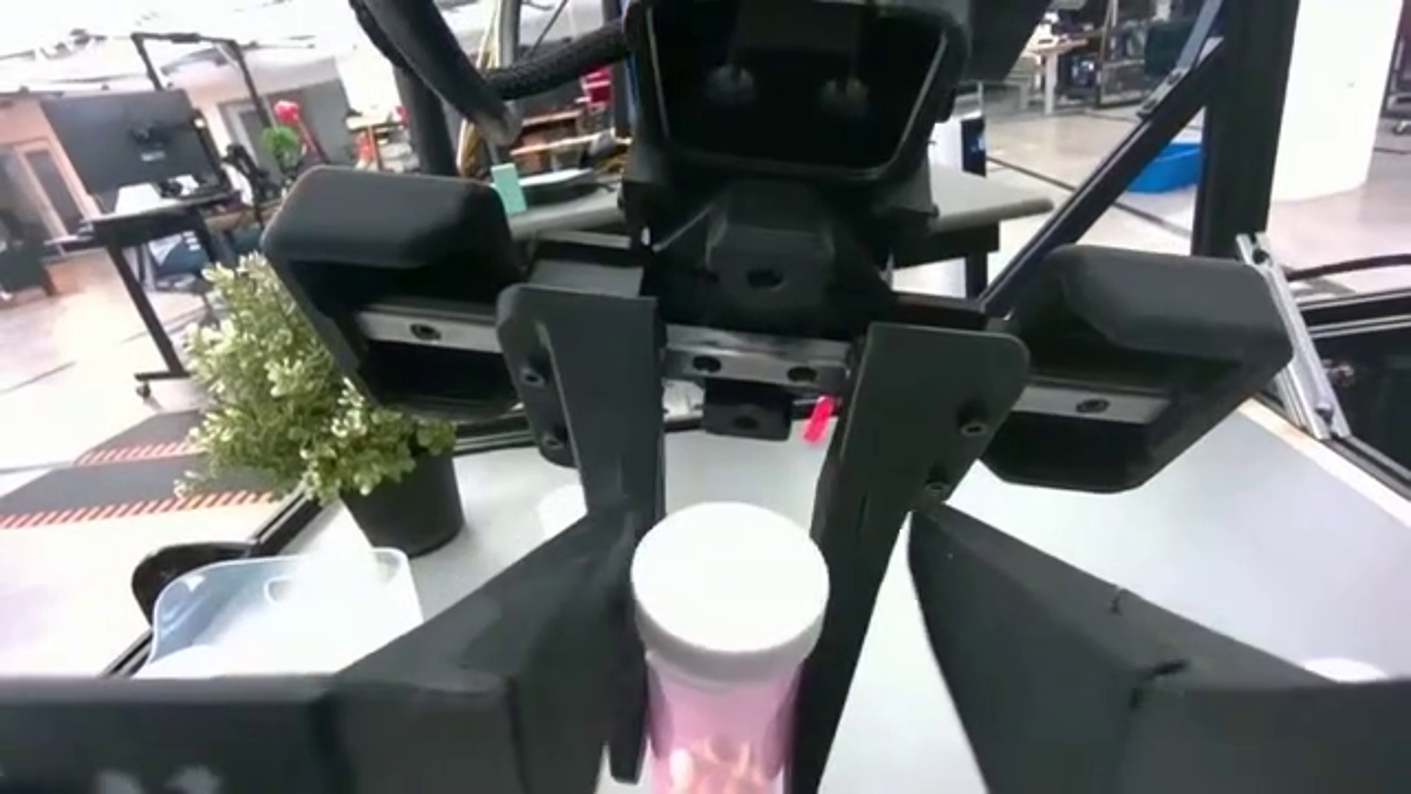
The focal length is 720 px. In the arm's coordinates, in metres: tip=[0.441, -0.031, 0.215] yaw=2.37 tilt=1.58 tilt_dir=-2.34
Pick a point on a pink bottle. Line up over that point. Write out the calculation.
Pink bottle: pixel (724, 647)
Where the gripper would land: (792, 642)
Gap right in the picture ≈ -0.008 m
Gap up in the picture ≈ -0.027 m
Picture right, in the arm's axes = (cos(yaw), sin(yaw)) = (cos(2.37), sin(2.37)) = (-0.717, 0.697)
Picture up, in the arm's axes = (-sin(yaw), cos(yaw)) = (-0.697, -0.717)
Move = gap right · picture right + gap up · picture up = -0.008 · (-0.717, 0.697) + (-0.027) · (-0.697, -0.717) = (0.025, 0.014) m
Target = tip + move = (0.441, -0.031) + (0.025, 0.014) = (0.466, -0.017) m
Length of the move = √(0.025² + 0.014²) = 0.029 m
Lined up before moving (within 0.02 m)? 0.029 ≥ 0.02, so no
